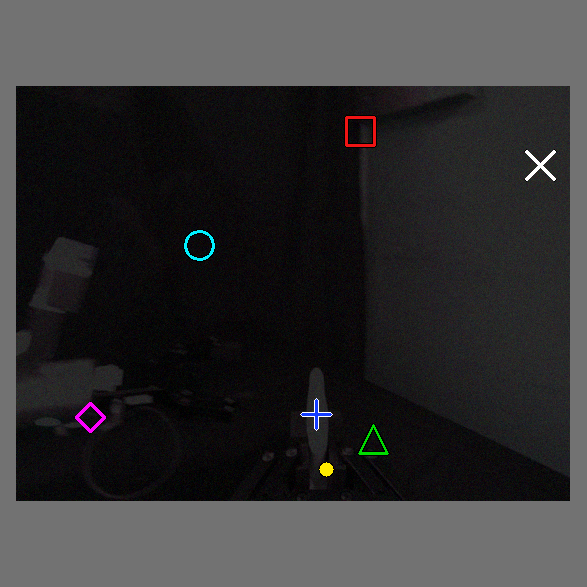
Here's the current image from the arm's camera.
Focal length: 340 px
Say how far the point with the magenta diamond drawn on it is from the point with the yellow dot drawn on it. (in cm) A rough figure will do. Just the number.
29
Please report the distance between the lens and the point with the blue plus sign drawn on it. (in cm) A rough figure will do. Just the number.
14
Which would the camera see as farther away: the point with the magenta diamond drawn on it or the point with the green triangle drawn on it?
point with the green triangle drawn on it
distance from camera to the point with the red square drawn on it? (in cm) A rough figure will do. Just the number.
83
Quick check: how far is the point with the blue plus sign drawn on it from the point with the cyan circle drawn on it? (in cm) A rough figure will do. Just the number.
70
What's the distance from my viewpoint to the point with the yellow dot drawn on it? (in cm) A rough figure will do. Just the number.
14
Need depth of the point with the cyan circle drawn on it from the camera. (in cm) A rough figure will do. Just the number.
79
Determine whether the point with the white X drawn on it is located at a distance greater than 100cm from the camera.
No
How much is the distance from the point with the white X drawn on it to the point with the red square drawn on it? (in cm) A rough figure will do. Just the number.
40
